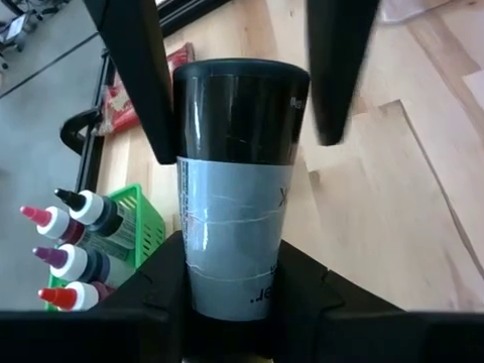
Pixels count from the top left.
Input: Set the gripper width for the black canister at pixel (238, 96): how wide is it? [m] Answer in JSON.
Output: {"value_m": 0.025}
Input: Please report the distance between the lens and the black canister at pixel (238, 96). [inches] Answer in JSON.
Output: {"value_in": 2.6}
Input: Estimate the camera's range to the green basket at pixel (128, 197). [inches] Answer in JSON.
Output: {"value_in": 12.8}
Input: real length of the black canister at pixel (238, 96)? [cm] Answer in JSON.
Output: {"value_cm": 5.7}
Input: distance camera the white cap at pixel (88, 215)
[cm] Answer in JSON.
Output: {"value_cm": 27.5}
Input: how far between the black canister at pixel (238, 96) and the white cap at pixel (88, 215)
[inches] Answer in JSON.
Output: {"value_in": 9.2}
